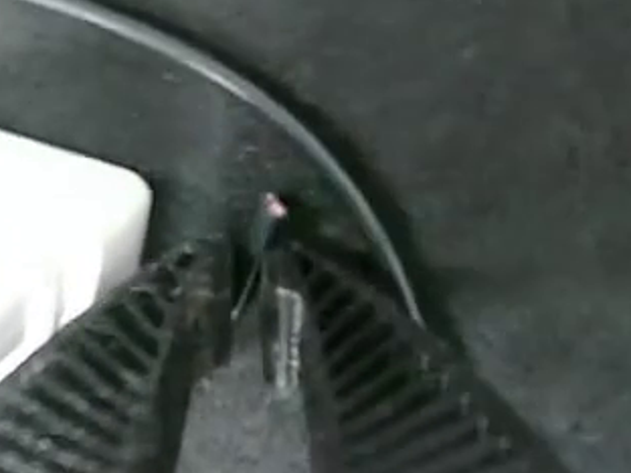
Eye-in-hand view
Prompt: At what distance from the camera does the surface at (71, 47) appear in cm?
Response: ~11.9 centimeters

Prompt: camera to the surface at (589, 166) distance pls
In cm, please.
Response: ~11.3 centimeters

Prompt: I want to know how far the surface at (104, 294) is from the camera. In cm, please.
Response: ~12.0 centimeters

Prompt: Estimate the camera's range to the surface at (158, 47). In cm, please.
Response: ~11.6 centimeters

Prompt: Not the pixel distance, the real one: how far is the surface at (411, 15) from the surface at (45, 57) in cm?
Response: ~4.9 centimeters

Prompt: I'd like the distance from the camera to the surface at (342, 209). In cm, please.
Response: ~12.2 centimeters

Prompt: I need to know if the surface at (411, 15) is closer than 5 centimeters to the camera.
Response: no

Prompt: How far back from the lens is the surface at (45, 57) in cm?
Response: ~12.0 centimeters

